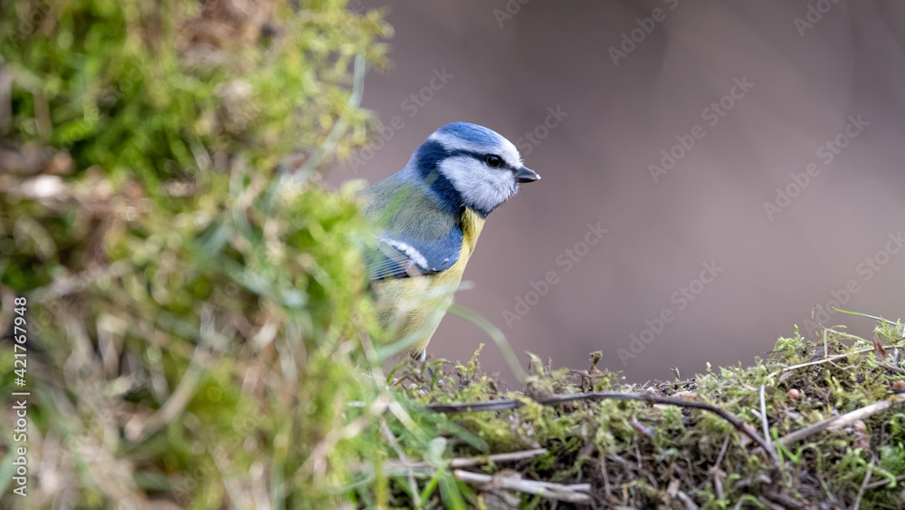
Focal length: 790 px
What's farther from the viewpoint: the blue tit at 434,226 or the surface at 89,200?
the blue tit at 434,226
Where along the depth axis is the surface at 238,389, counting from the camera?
0.08 m
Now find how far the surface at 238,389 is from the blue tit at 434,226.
0.10 m
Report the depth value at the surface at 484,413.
0.10 m
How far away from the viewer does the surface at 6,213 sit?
0.08 m
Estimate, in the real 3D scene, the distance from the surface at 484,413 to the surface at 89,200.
0.05 m
